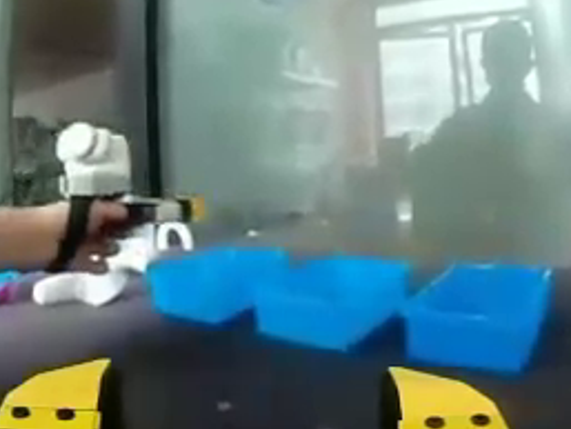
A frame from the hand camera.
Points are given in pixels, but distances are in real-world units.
As the crow flies, the spot at pixel 81,101 to the spot at pixel 185,98 is 556 mm.
Depth-wise, of the spot at pixel 507,152 and the spot at pixel 285,363, the nearer is the spot at pixel 285,363.
In the real scene, the spot at pixel 458,307 and the spot at pixel 214,61 are separated by 694 mm, point to point.
The nearer to the camera, of the spot at pixel 458,307 and the spot at pixel 52,361, is the spot at pixel 52,361.
The spot at pixel 214,61 lies at roughly 928 mm from the camera.
The distance between the lens and the spot at pixel 81,101 is 1340 mm.
In camera coordinates, the spot at pixel 185,98 has a depth of 988 mm.
The spot at pixel 52,361 lies at a distance from the spot at pixel 507,152 of about 645 mm.
